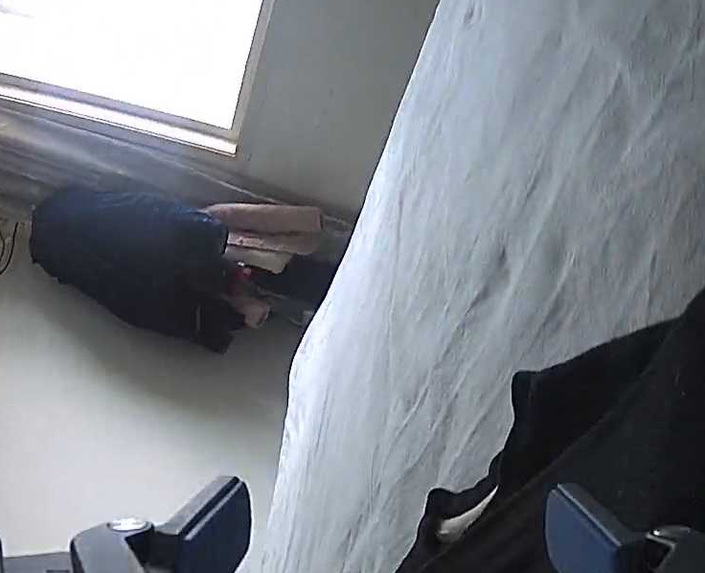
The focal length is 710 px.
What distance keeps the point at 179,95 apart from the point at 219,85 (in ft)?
0.622

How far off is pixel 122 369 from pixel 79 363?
0.565 ft

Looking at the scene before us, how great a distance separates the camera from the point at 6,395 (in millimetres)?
2335

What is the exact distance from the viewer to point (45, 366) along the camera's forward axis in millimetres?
2496

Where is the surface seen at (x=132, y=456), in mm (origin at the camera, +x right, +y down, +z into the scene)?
(-785, 594, 2399)

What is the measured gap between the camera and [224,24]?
2.620 meters

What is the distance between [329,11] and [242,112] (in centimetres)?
54.4

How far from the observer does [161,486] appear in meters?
2.366

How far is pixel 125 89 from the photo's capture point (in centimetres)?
283.5

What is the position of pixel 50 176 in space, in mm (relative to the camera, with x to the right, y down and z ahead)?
(-1289, -474, 2828)

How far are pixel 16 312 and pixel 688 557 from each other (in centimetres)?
287.6

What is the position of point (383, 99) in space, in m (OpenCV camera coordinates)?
(0.112, -0.703, 2.616)

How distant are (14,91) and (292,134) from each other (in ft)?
4.033

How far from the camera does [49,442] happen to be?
229.1cm

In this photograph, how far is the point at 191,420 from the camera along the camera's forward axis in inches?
102.95

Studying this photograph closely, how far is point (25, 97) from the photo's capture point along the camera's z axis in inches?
106.65

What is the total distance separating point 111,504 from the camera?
2.232 meters

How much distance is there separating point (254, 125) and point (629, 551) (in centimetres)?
282.1
